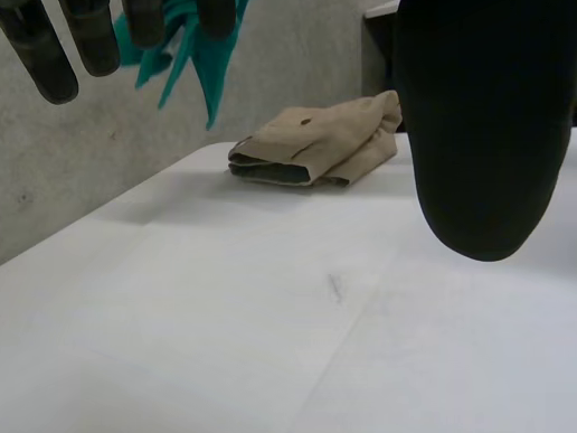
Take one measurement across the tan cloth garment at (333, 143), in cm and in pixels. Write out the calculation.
True size ~ 25.4 cm
Edges: (229, 161), (392, 133)
Apparent size = sqrt((392 - 229)**2 + (161 - 133)**2) = 165 px
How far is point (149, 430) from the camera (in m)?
0.308
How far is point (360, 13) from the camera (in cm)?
160.5
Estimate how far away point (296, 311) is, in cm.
38.7
